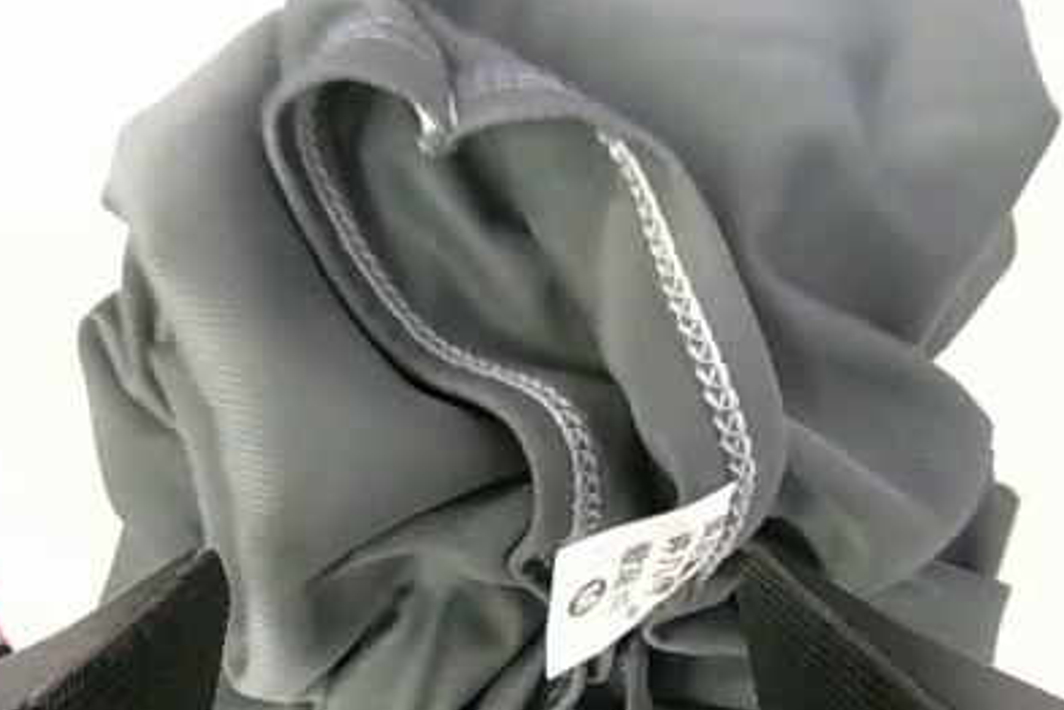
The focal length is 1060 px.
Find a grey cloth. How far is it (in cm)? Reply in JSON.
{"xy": [596, 196], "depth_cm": 16.2}
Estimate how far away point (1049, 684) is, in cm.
19.3
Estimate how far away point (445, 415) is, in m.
0.179
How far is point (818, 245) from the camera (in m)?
0.186
